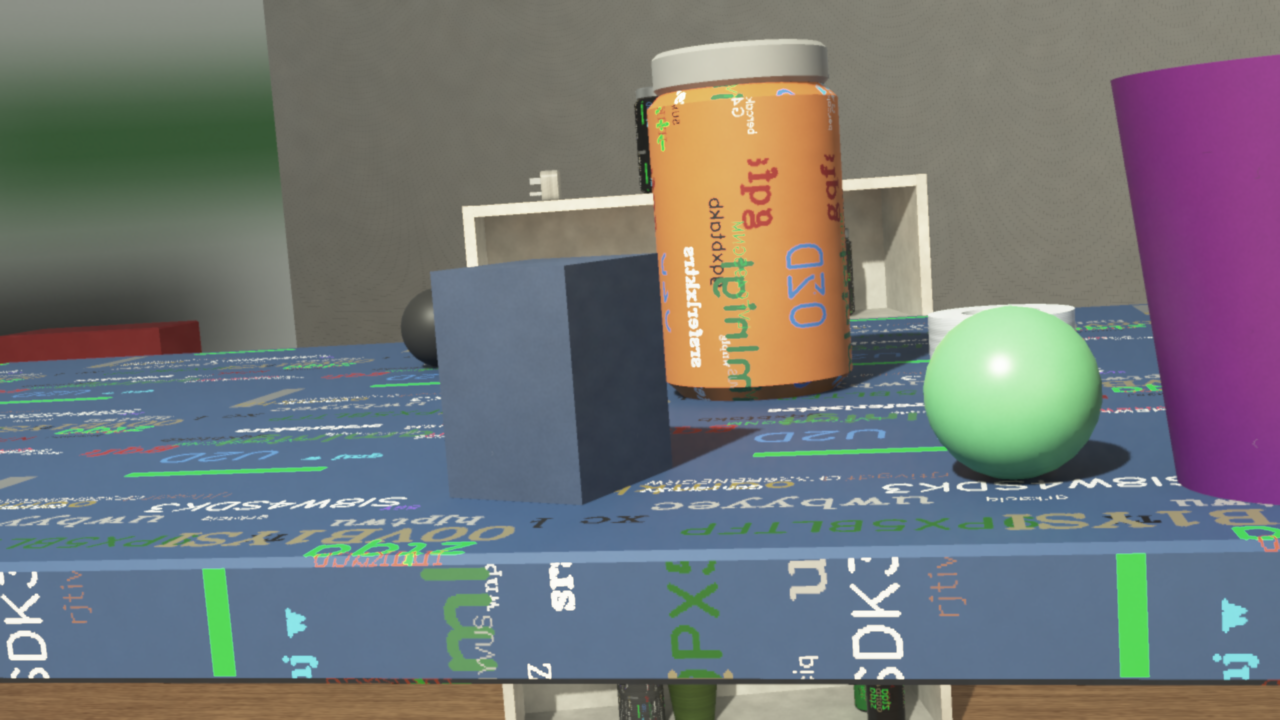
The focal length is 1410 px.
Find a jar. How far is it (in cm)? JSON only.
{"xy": [749, 220], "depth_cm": 50.1}
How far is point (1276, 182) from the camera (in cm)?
28.9
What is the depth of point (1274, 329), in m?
0.296
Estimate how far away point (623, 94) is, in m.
4.217
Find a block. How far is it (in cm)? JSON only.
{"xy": [552, 377], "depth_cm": 35.5}
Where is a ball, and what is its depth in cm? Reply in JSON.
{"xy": [1013, 392], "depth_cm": 32.8}
